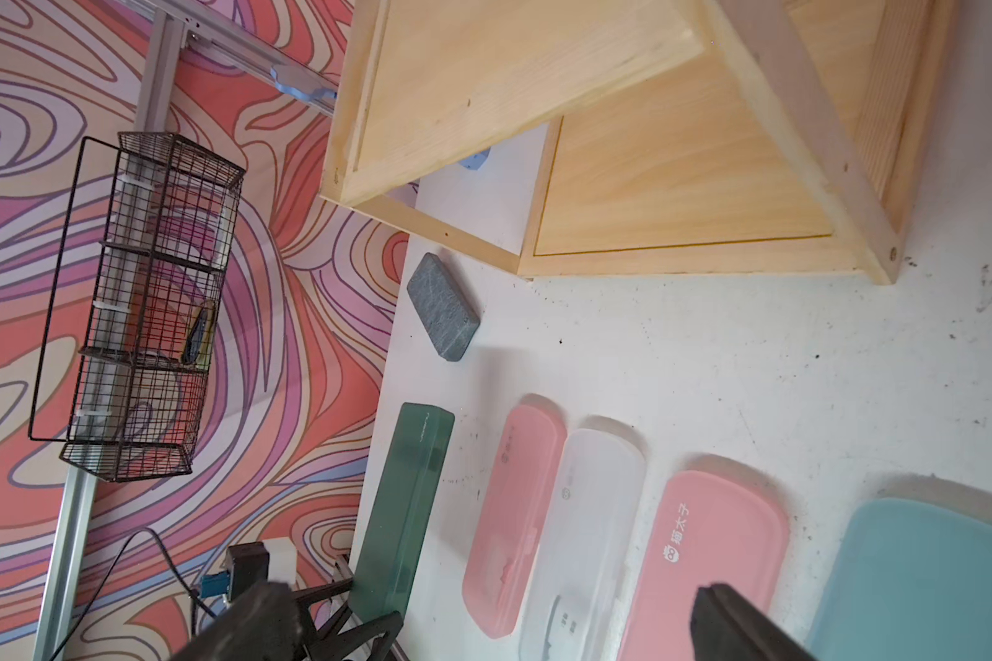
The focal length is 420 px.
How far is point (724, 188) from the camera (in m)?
0.29
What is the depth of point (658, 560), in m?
0.30
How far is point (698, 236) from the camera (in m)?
0.30
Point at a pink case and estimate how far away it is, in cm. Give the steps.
Position in the image: (525, 458)
Opposite edges: (482, 630), (541, 410)
Size in pixels = sqrt((541 - 482)^2 + (630 - 410)^2) = 228 px
Actual size ≈ 21.9 cm
Depth = focal length * actual size / size in pixels = 420 * 21.9 / 228 = 40.3 cm
